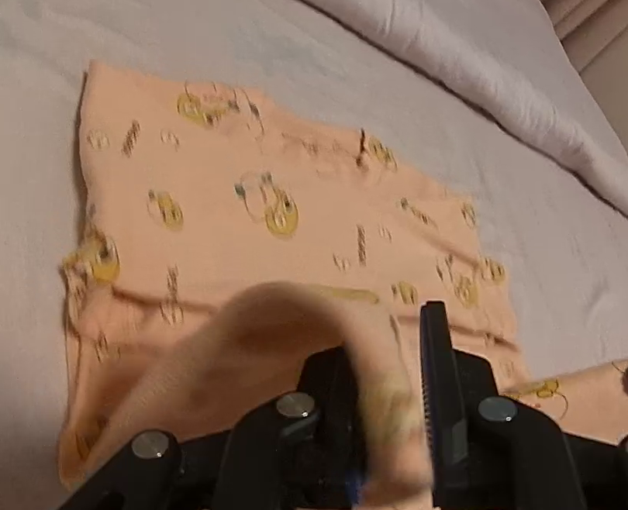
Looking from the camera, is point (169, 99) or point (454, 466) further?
point (169, 99)

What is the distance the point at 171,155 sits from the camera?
0.276 m

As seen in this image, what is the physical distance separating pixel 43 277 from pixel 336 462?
0.178 m

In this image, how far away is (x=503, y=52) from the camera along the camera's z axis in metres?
0.701

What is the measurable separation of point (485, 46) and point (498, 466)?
0.702 m

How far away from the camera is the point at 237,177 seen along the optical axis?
0.981ft

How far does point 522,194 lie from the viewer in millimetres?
573

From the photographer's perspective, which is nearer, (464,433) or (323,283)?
(464,433)

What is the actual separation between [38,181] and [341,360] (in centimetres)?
19.6

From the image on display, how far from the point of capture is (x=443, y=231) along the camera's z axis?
1.310 ft

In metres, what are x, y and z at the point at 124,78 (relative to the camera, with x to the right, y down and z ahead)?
(-0.125, -0.105, 0.271)

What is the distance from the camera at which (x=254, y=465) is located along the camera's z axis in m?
0.070

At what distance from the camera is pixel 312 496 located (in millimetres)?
73

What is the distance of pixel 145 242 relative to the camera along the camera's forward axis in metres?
0.220

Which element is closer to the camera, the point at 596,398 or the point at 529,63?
the point at 596,398

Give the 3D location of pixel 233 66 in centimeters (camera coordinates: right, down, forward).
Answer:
(-6.9, -14.9, 36.1)

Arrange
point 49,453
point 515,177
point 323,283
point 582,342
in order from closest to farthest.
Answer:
1. point 49,453
2. point 323,283
3. point 582,342
4. point 515,177

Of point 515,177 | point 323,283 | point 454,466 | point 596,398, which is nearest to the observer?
point 454,466

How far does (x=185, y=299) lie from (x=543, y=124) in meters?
0.639

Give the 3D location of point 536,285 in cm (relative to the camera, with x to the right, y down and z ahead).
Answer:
(23.0, 3.6, 46.2)

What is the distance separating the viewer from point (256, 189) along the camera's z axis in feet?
0.996

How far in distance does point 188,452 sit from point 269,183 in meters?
0.248

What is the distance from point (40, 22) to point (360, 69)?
1.099 feet
